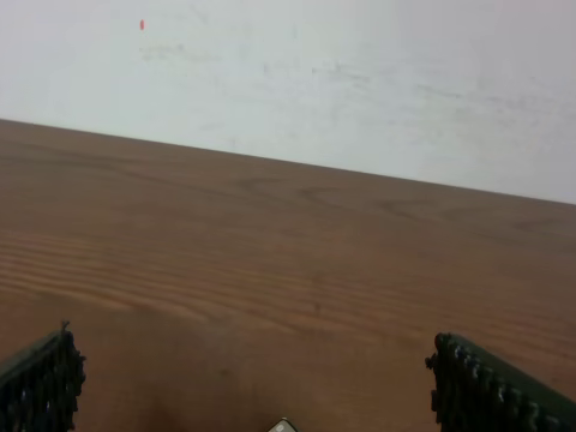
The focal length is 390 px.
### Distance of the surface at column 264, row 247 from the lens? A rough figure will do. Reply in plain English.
From the viewpoint of this photo, the surface at column 264, row 247 is 0.41 m away.

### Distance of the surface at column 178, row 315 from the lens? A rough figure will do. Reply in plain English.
From the viewpoint of this photo, the surface at column 178, row 315 is 0.31 m away.

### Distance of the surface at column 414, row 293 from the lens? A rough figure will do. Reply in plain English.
From the viewpoint of this photo, the surface at column 414, row 293 is 0.39 m away.

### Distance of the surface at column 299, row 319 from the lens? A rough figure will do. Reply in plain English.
From the viewpoint of this photo, the surface at column 299, row 319 is 0.33 m away.

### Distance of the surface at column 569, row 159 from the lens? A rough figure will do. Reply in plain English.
From the viewpoint of this photo, the surface at column 569, row 159 is 0.64 m away.

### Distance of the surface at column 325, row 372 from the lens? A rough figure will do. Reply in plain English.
From the viewpoint of this photo, the surface at column 325, row 372 is 0.29 m away.

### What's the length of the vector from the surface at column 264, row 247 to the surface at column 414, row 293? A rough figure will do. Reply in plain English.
The straight-line distance between the surface at column 264, row 247 and the surface at column 414, row 293 is 0.16 m.

